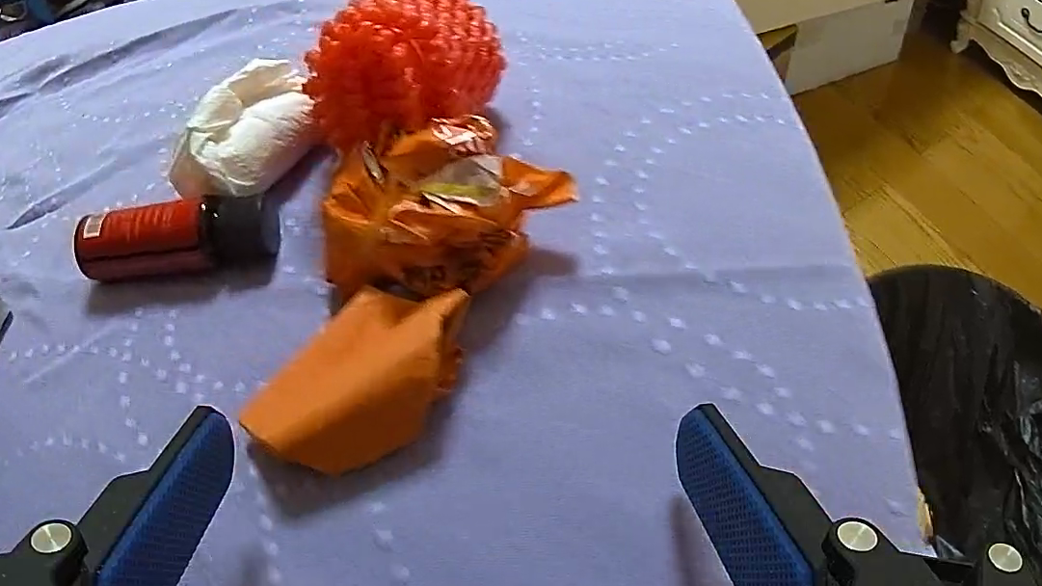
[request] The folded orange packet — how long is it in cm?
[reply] ~5.6 cm
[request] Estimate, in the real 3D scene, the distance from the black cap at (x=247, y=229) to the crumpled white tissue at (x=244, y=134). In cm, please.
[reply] ~3.6 cm
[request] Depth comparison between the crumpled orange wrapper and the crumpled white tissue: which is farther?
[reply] the crumpled white tissue
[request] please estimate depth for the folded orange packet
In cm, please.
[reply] ~12.4 cm
